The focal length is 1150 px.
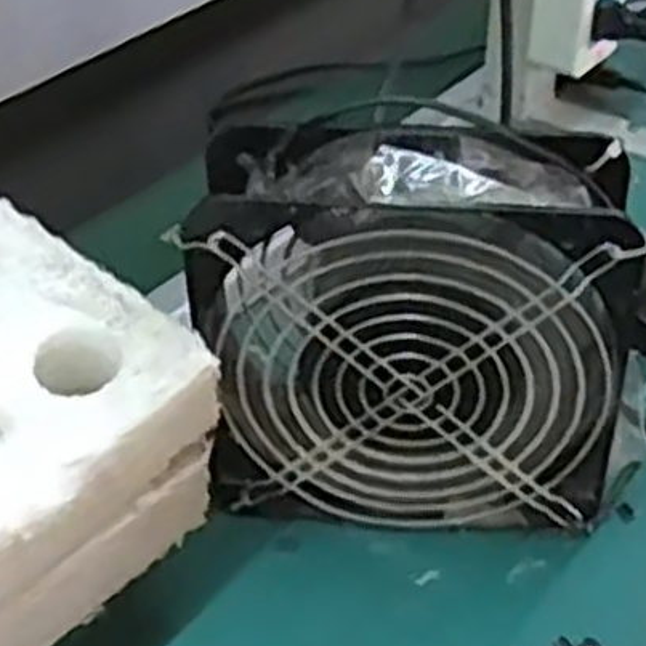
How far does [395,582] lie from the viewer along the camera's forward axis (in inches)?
17.06

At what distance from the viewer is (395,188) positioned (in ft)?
1.182

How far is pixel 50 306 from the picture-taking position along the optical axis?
369 mm

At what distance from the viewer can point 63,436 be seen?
332 mm

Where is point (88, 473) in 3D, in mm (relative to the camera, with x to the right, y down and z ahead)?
(-65, 42, 330)

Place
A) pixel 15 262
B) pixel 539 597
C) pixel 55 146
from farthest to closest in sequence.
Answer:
1. pixel 55 146
2. pixel 539 597
3. pixel 15 262

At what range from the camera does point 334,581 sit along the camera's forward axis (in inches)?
17.20

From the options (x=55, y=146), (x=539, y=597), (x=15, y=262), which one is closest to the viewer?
(x=15, y=262)

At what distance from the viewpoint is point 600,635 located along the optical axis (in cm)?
40.5

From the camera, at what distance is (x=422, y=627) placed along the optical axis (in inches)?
16.34

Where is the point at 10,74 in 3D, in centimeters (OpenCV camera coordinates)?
(-19.8, -15.8, 75.2)

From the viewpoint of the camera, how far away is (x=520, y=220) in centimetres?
37.0

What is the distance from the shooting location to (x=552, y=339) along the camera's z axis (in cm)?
38.3

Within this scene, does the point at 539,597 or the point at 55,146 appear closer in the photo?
the point at 539,597

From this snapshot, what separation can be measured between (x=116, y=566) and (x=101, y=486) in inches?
1.54

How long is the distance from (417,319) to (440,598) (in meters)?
0.111

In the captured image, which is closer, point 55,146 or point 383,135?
point 383,135

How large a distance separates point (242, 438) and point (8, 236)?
0.110 metres

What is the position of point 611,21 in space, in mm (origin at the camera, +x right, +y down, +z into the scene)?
(162, -169, 635)

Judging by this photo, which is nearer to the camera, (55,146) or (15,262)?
(15,262)

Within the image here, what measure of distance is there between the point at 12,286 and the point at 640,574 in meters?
0.249

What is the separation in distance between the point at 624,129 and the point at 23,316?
430 mm

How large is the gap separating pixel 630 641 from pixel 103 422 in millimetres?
202
